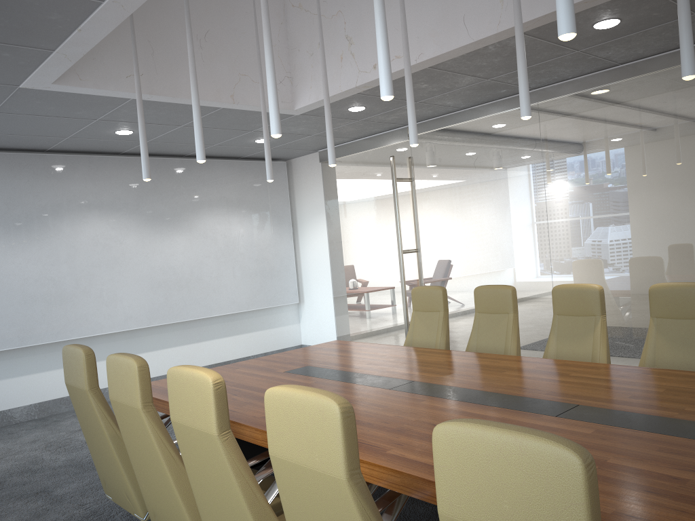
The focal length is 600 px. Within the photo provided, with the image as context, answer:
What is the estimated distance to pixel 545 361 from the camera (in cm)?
450

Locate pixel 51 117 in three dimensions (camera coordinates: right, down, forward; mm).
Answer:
(-3100, -1498, 6313)

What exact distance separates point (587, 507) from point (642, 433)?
1731 mm

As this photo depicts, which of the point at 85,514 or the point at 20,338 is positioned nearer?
the point at 85,514

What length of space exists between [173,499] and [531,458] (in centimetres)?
239

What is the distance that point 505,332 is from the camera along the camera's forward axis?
5.44m

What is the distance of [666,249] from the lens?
19.9 ft

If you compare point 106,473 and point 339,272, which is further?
point 339,272

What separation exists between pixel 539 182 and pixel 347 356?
130 inches

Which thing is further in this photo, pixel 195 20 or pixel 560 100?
pixel 560 100

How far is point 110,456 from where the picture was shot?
149 inches

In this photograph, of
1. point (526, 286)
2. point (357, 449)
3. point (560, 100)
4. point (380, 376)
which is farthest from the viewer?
point (526, 286)

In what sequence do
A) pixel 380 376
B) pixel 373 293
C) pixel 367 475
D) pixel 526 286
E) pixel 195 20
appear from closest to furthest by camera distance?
pixel 367 475 < pixel 380 376 < pixel 195 20 < pixel 526 286 < pixel 373 293

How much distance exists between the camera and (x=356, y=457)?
194 centimetres

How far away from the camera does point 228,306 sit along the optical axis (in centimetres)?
961

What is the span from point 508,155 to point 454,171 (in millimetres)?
839

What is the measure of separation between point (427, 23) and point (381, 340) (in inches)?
202

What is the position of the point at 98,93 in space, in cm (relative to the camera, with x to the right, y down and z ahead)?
(-229, -154, 554)

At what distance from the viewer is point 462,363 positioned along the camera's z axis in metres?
4.67

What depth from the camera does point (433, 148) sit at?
8185mm

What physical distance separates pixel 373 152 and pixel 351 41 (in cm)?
302

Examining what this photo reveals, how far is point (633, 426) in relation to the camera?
9.52ft

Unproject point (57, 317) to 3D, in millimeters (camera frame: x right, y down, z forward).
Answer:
(-3810, 744, 7903)
